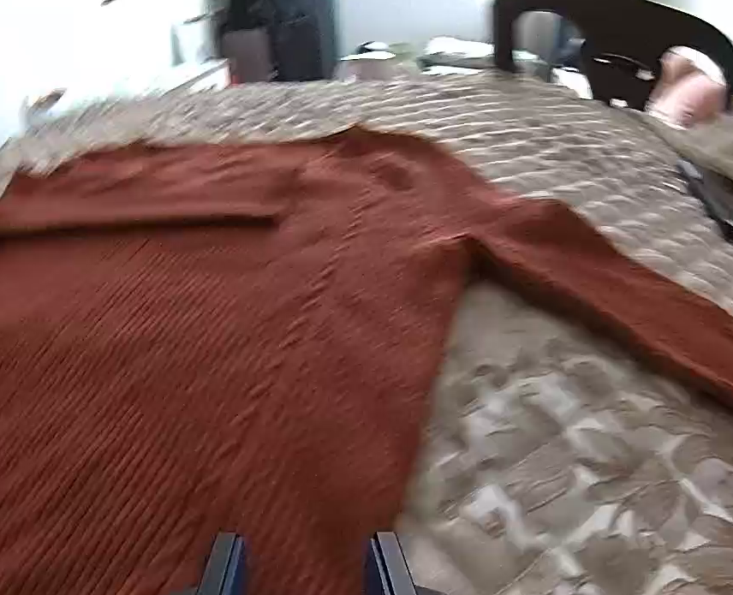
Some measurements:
Question: When you look at this picture and think about how far things are from the camera, which would you say is nearer, the rust sweater at (169, 356) or the quilted bed at (650, 526)?
Answer: The quilted bed is nearer the lens.

Question: Along the viewing direction, how far away is the spot at pixel (95, 332) (cm)?
Answer: Looks like 20.4 centimetres.

Question: Given the spot at pixel (281, 8) and the spot at pixel (241, 532), return the one closer to the camera.
Answer: The spot at pixel (241, 532), it seems.

Question: What distance separates the spot at pixel (308, 271) from the quilted bed at (650, 526) (cm)?
Answer: Approximately 17.5 centimetres.

Question: What distance is there between the rust sweater at (169, 356) and the spot at pixel (281, 8) (cm)?
Answer: They're about 408.1 centimetres apart.

